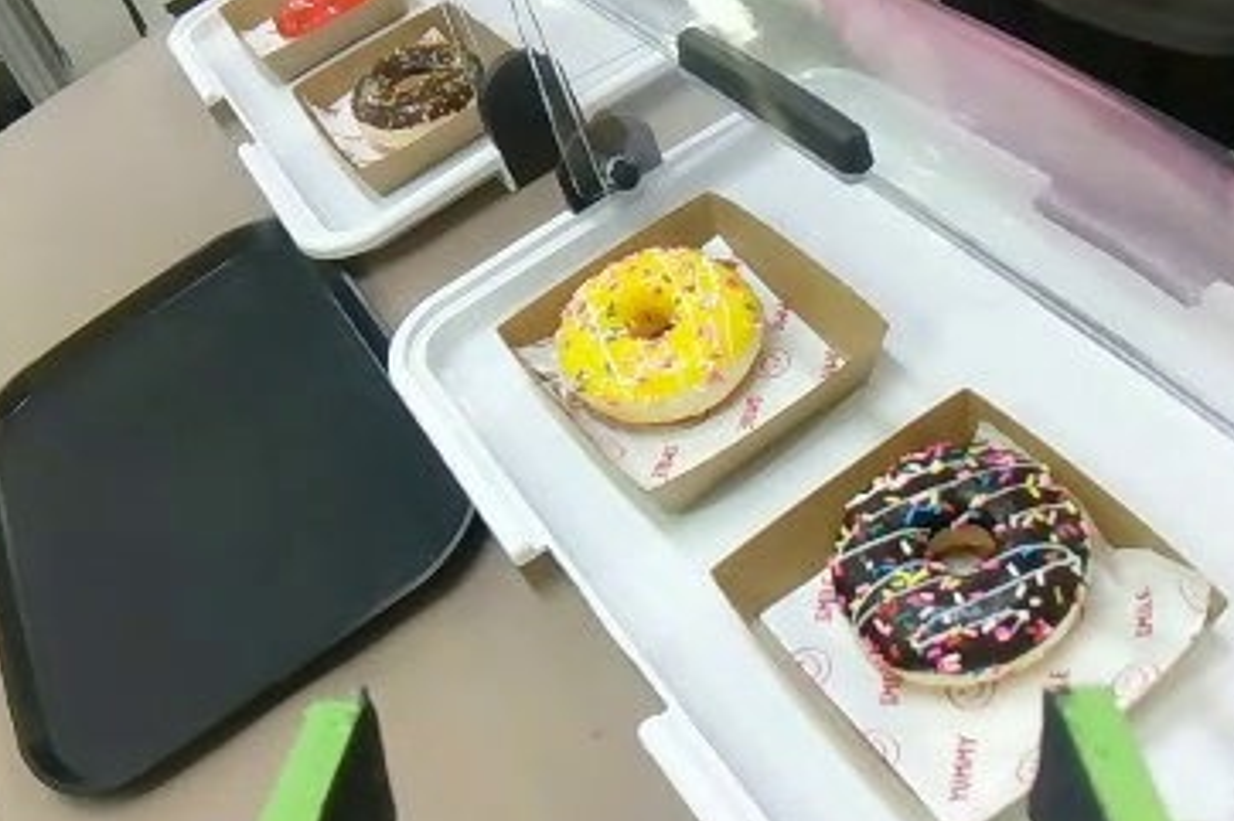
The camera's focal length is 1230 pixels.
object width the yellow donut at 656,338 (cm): 9
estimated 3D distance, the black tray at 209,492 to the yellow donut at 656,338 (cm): 25
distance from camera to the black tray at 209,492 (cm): 61
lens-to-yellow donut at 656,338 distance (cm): 56
